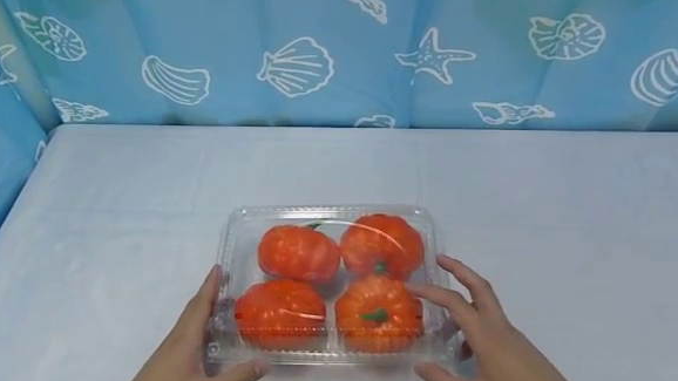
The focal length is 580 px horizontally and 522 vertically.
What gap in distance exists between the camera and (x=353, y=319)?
552 mm

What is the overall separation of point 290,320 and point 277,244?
8.3 cm

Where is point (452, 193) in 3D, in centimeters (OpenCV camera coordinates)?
(13.9, 0.3, 73.1)

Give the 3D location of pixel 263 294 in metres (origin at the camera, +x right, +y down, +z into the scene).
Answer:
(-0.072, 0.108, 0.556)

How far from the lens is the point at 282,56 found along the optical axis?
0.692 meters

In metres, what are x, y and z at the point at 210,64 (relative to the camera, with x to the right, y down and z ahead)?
(-0.159, -0.173, 0.701)

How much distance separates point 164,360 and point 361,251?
205mm

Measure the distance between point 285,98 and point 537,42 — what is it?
0.312 metres

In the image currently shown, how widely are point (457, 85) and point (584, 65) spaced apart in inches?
5.67

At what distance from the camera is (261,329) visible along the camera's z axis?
528 mm

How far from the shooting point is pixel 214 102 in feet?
2.472

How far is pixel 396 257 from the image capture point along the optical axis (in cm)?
56.2

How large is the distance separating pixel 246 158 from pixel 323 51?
188 mm

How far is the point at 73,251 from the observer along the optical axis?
0.656 metres

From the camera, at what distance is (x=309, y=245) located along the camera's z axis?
0.567m

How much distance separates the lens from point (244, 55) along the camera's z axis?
2.252ft

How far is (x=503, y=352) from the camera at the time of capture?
1.545 ft
